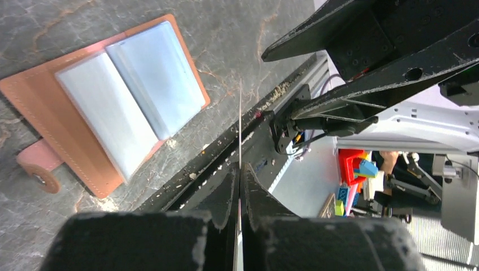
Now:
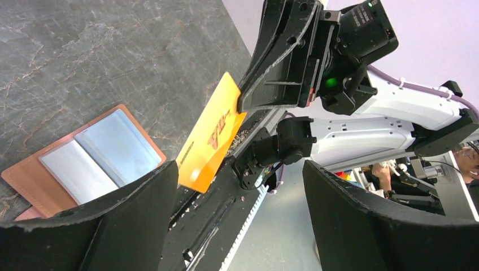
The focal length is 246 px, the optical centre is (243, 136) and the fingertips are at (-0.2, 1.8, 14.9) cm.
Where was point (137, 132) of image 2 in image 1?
[183, 60]
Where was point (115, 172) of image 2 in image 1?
[153, 111]
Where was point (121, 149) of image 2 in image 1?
[162, 80]
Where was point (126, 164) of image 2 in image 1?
[166, 102]
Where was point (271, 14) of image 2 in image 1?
out of view
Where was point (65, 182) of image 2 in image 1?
[90, 114]
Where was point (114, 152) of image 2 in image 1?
[154, 83]
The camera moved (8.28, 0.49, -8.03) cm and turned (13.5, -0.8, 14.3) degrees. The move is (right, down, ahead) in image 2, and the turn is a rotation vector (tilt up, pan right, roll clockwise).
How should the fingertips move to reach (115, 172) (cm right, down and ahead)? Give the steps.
Same point in image 1: (153, 111)
Lens distortion: small
Corrected for the turn = (153, 111) rotated by (-13.5, 0.8, -14.3) degrees = (159, 192)
Disparity in x = 159 - 115 = 44 px
Pixels from centre = 159 - 243 = -84 px
Depth = (focal length · move right - pixels from centre · move ahead) / disparity = (246 · 8.28 - (-84) · (-8.03)) / 44 = (2036.88 - 674.52) / 44 = 1362.36 / 44 = 31.0 cm
Right of the camera ≈ -16.4 cm
Down from the camera ≈ 4.5 cm
Offset = (right, down, depth) - fingertips = (-16.4, 4.5, 31.0) - (-0.2, 1.8, 14.9) = (-16.2, 2.7, 16.1) cm
Would closing now pinch that exact spot? no
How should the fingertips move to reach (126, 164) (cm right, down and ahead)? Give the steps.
Same point in image 1: (166, 102)
Lens distortion: small
Corrected for the turn = (166, 102) rotated by (-13.5, 0.8, -14.3) degrees = (171, 179)
Disparity in x = 171 - 126 = 45 px
Pixels from centre = 171 - 243 = -72 px
Depth = (focal length · move right - pixels from centre · move ahead) / disparity = (246 · 8.28 - (-72) · (-8.03)) / 45 = (2036.88 - 578.16) / 45 = 1458.72 / 45 = 32.4 cm
Right of the camera = (x - centre x) · depth / focal length = (126 - 243) · 32.4 / 246 = -15.4 cm
Down from the camera = (y - centre y) · depth / focal length = (164 - 136) · 32.4 / 246 = 3.7 cm
Offset = (right, down, depth) - fingertips = (-15.4, 3.7, 32.4) - (-0.2, 1.8, 14.9) = (-15.2, 1.9, 17.5) cm
Would closing now pinch that exact spot? no
